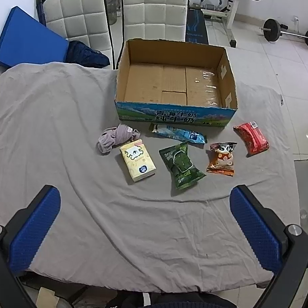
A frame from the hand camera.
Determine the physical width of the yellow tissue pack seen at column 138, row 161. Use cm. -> Close to 6 centimeters.
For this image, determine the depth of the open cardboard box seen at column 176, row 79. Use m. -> Around 0.68 meters.
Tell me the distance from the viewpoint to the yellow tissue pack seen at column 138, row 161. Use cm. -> Looks like 51 centimeters.
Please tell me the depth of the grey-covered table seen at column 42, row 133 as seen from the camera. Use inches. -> Somewhere near 22 inches.
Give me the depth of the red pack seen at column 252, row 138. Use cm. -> The camera is 55 centimeters from the red pack seen at column 252, row 138.
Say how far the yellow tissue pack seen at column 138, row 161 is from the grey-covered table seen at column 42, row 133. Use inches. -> Looks like 12 inches.
